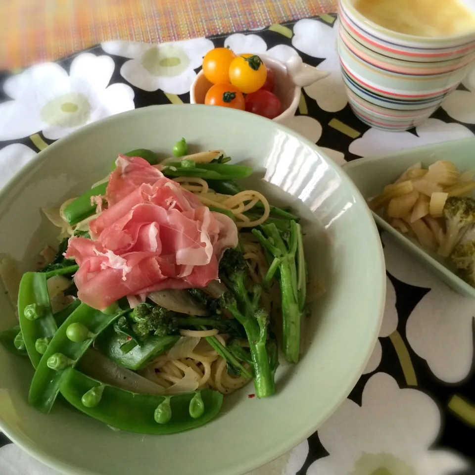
the broccolini floret near (249, 317) distance from lens: 365 mm
the small white dish near (283, 82) vs the snow pea pod near (138, 406) depth delta: 143 mm
depth to the sliced onion near (116, 374): 366 mm
the raw ham slice near (148, 239) compared to the spot at pixel (205, 163), nearer: the raw ham slice near (148, 239)
depth order the spot at pixel (201, 164) vs the spot at pixel (86, 72) - farther: the spot at pixel (86, 72)
distance the small white dish near (283, 82) to the sliced onion near (116, 374): 253 mm
